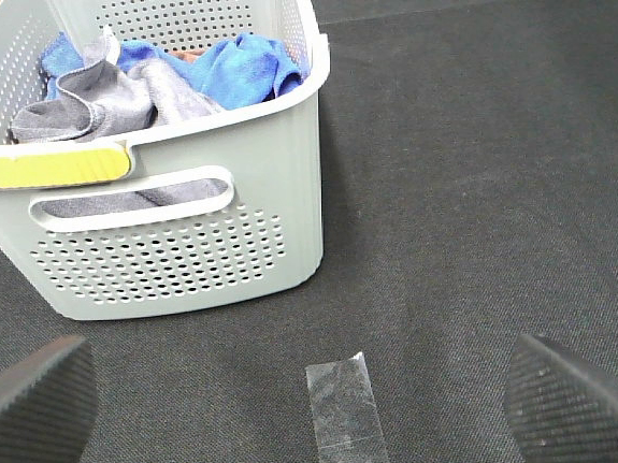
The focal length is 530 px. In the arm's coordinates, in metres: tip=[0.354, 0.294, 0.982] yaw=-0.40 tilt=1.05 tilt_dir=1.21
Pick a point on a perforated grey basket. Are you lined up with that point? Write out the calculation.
Perforated grey basket: at (176, 259)
Going straight down, the gripper lands: below the picture
Offset right in the picture ~ -0.097 m
Offset up in the picture ~ 0.170 m
Picture right, in the arm's axes = (cos(yaw), sin(yaw)) = (cos(-0.40), sin(-0.40)) = (0.921, -0.389)
Picture up, in the arm's axes = (-sin(yaw), cos(yaw)) = (0.389, 0.921)
Move = offset right * picture right + offset up * picture up = -0.097 * (0.921, -0.389) + 0.170 * (0.389, 0.921) = (-0.023, 0.194) m
Goal = tip + move = (0.354, 0.294) + (-0.023, 0.194) = (0.331, 0.488) m
Length of the move = sqrt((-0.023)**2 + 0.194**2) = 0.195 m
Lined up (within 0.02 m)? 0.195 >= 0.02, so no
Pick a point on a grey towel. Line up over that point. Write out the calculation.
Grey towel: at (112, 90)
Going straight down, the gripper lands: below the picture
Offset right in the picture ~ -0.179 m
Offset up in the picture ~ 0.352 m
Picture right, in the arm's axes = (cos(yaw), sin(yaw)) = (cos(-0.40), sin(-0.40)) = (0.921, -0.389)
Picture up, in the arm's axes = (-sin(yaw), cos(yaw)) = (0.389, 0.921)
Move = offset right * picture right + offset up * picture up = -0.179 * (0.921, -0.389) + 0.352 * (0.389, 0.921) = (-0.028, 0.394) m
Goal = tip + move = (0.354, 0.294) + (-0.028, 0.394) = (0.326, 0.688) m
Length of the move = sqrt((-0.028)**2 + 0.394**2) = 0.395 m
Lined up before moving (within 0.02 m)? 0.395 >= 0.02, so no
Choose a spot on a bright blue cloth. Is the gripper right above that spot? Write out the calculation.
Bright blue cloth: at (234, 67)
Going straight down, the gripper lands: below the picture
Offset right in the picture ~ -0.073 m
Offset up in the picture ~ 0.393 m
Picture right, in the arm's axes = (cos(yaw), sin(yaw)) = (cos(-0.40), sin(-0.40)) = (0.921, -0.389)
Picture up, in the arm's axes = (-sin(yaw), cos(yaw)) = (0.389, 0.921)
Move = offset right * picture right + offset up * picture up = -0.073 * (0.921, -0.389) + 0.393 * (0.389, 0.921) = (0.086, 0.390) m
Goal = tip + move = (0.354, 0.294) + (0.086, 0.390) = (0.440, 0.684) m
Length of the move = sqrt(0.086**2 + 0.390**2) = 0.399 m
Lined up (within 0.02 m)? 0.399 >= 0.02, so no
